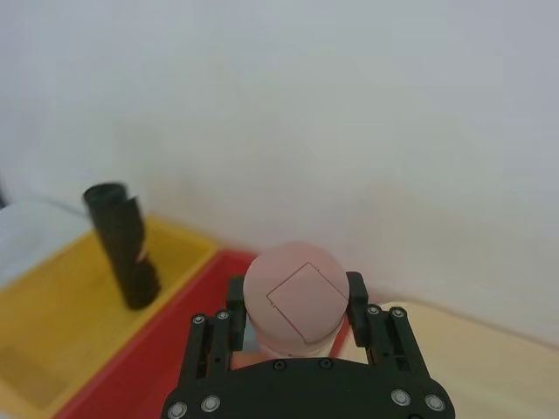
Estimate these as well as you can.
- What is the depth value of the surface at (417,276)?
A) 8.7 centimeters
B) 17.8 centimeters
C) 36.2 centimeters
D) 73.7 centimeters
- C
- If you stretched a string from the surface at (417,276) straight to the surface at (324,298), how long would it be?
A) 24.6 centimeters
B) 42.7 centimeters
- A
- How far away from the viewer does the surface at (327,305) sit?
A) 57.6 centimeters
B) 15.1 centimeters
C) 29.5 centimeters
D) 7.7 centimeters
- B
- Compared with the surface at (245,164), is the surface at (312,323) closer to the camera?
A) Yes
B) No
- A
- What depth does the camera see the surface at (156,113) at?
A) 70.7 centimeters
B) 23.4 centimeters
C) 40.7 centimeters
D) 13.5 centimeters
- C
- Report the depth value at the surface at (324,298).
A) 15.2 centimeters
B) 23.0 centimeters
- A
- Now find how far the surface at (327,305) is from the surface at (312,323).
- 1.1 centimeters
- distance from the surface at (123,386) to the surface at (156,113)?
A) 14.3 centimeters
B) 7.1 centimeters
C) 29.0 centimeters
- C
